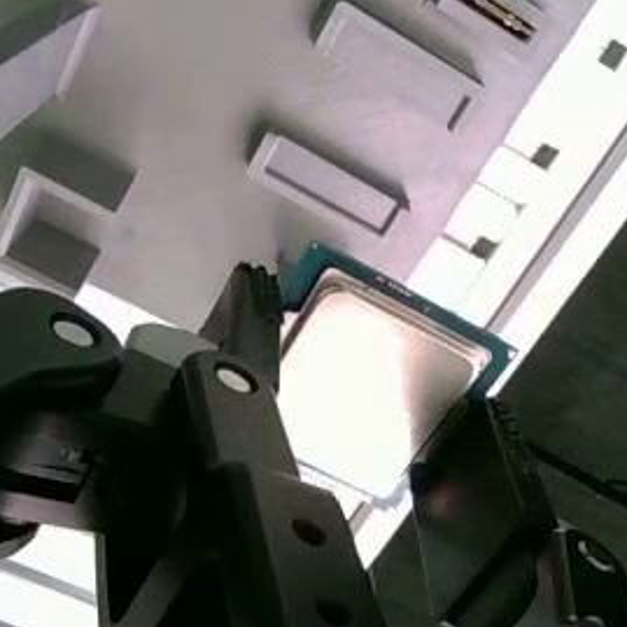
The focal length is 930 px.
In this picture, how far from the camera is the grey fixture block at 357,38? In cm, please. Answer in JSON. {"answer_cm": 29.6}
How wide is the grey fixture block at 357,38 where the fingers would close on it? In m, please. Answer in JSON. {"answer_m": 0.017}
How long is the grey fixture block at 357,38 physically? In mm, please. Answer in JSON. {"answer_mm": 56}
